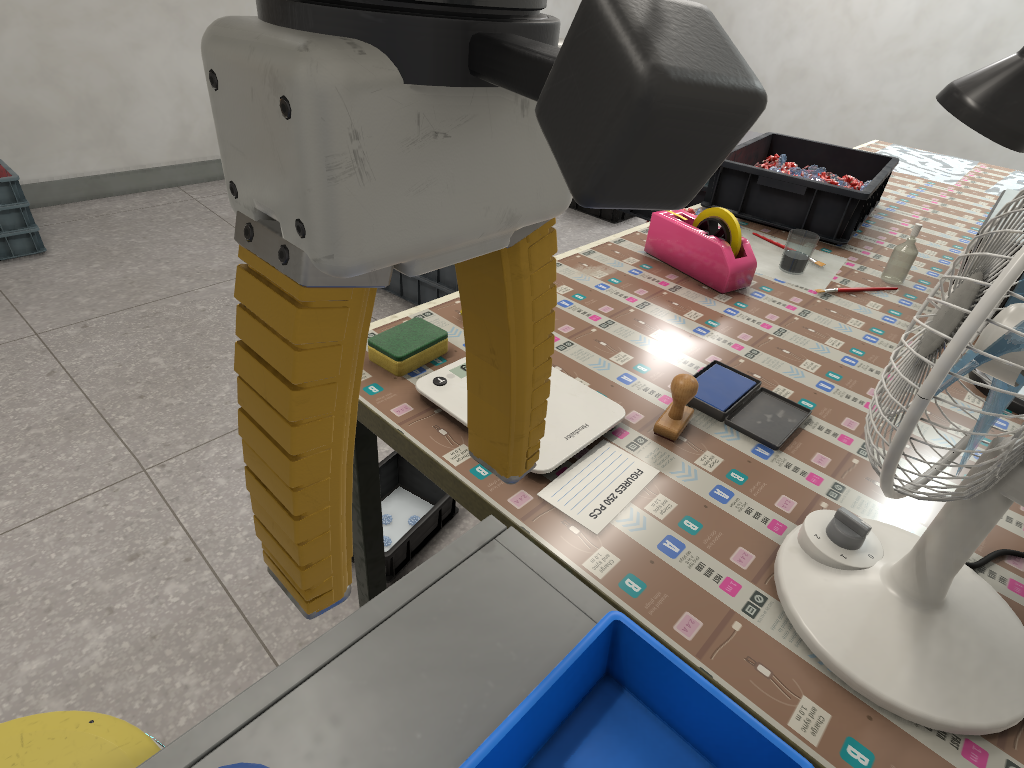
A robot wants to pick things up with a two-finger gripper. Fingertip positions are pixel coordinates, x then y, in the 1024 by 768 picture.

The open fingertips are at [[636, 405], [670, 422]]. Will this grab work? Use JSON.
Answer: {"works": false, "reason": "misses"}

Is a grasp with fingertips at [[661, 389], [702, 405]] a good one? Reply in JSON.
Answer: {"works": true}

